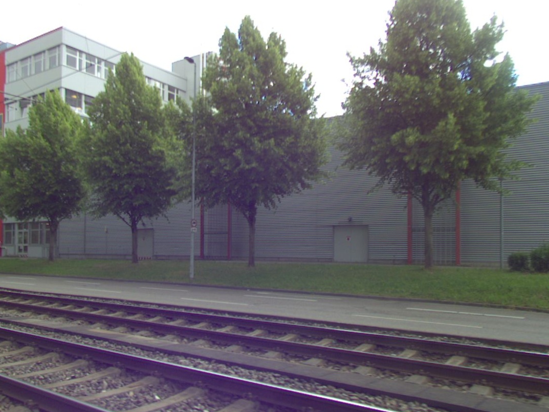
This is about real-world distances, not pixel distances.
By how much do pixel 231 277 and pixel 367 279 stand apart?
690 centimetres

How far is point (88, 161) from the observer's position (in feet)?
97.2

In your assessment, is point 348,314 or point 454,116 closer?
point 348,314

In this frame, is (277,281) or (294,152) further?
(294,152)

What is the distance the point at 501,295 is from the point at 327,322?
29.3ft

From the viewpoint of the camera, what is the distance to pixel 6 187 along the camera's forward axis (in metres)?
35.3

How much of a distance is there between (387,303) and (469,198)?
13968 mm

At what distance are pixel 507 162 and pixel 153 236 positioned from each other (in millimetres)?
27111

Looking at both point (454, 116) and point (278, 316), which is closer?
point (278, 316)

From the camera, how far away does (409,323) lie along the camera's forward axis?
1113 centimetres

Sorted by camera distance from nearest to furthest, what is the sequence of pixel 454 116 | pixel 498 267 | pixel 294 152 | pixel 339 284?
pixel 454 116, pixel 339 284, pixel 498 267, pixel 294 152

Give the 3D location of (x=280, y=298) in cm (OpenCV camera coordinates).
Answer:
(20, 318, 1807)

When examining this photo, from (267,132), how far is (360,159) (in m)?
5.18

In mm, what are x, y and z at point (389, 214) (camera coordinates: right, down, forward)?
(6599, 534, 30945)

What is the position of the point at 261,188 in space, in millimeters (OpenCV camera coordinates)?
(-676, -815, 25446)

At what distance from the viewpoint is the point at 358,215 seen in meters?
31.8

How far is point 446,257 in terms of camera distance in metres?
29.2

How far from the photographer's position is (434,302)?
18082 millimetres

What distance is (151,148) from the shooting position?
31532 mm

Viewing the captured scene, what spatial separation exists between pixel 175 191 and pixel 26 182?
1195cm

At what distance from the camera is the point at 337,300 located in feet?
58.9

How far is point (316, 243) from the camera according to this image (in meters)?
33.1

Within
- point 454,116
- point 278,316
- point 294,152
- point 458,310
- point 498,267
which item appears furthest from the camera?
point 294,152
